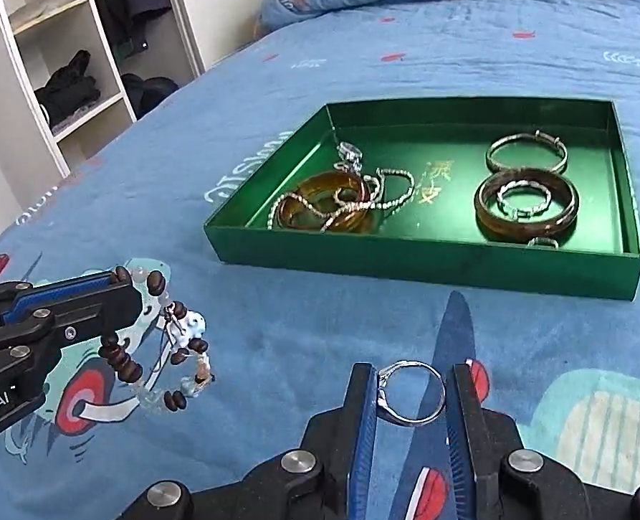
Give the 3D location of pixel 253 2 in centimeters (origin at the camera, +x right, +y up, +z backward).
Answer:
(-34.0, 110.2, -168.0)

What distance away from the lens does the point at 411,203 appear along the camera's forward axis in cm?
32.7

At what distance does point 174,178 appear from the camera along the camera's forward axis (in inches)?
20.58

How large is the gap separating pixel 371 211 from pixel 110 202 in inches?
15.58

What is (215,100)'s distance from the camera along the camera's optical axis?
0.778 meters

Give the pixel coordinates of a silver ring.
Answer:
(412, 393)

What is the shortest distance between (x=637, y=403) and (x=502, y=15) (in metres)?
0.942

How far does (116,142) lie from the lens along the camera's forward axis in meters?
0.823

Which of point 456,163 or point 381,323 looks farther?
point 456,163

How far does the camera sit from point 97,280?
0.170 m

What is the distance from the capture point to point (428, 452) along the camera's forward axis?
0.186 metres

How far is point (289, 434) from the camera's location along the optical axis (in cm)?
21.9

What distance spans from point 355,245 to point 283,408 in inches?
4.16

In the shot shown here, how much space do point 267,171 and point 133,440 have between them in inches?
9.78

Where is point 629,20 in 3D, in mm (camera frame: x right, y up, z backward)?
(655, 548, -695)

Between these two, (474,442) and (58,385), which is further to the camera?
(58,385)

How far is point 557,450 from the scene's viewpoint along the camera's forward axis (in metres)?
0.164

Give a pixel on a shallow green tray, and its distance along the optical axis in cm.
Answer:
(423,264), 25.4 cm
